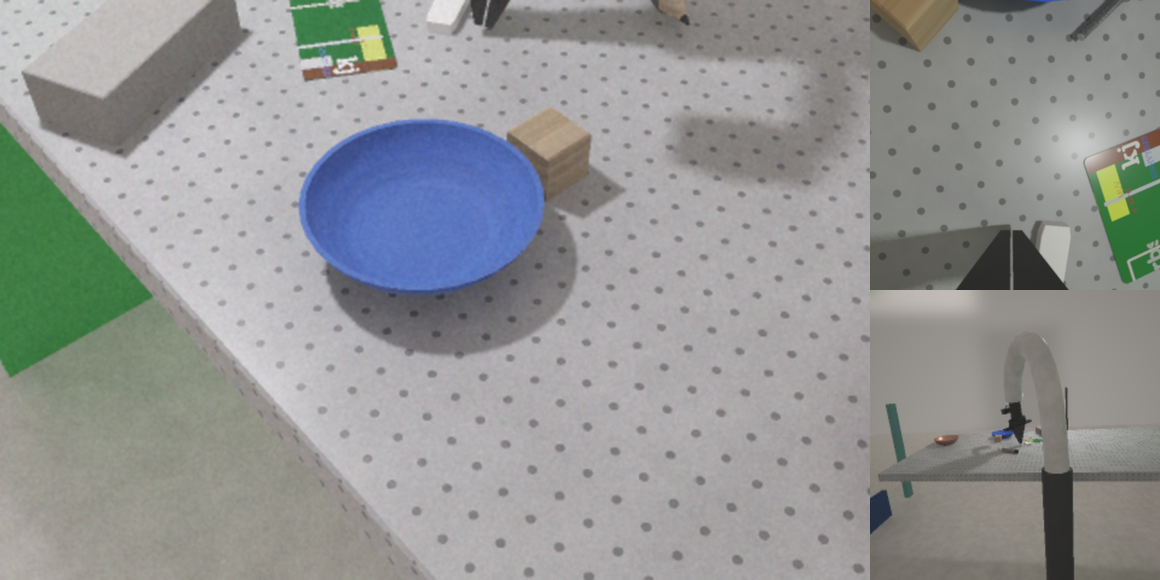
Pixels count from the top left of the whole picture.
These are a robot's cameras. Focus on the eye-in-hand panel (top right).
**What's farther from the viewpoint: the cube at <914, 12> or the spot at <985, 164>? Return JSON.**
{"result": "spot at <985, 164>"}

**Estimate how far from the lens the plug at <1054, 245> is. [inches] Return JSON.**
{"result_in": 5.4}

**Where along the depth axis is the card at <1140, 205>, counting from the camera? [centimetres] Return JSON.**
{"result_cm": 15.2}

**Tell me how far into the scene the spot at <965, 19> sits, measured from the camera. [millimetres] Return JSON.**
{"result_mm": 126}

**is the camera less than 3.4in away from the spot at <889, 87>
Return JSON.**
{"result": false}

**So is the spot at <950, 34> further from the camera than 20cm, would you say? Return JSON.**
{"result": false}

